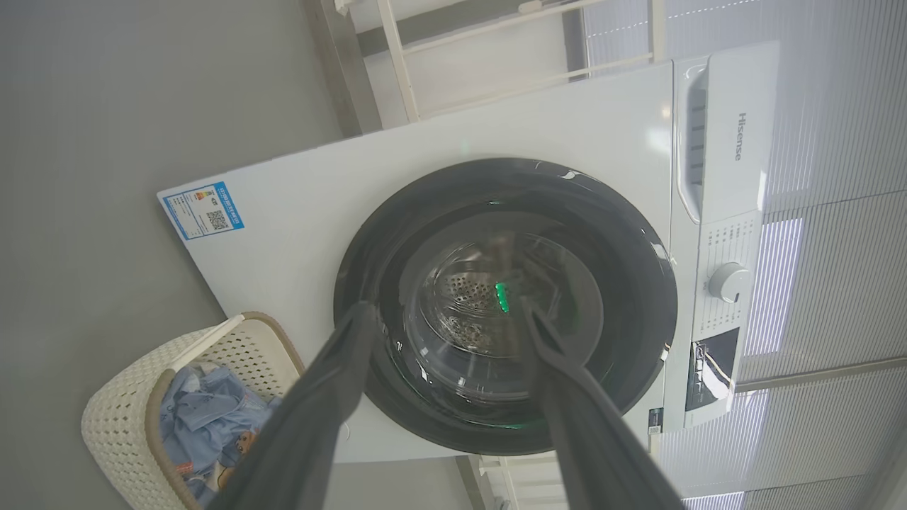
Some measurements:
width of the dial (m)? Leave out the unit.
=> 0.04
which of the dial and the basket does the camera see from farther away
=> dial
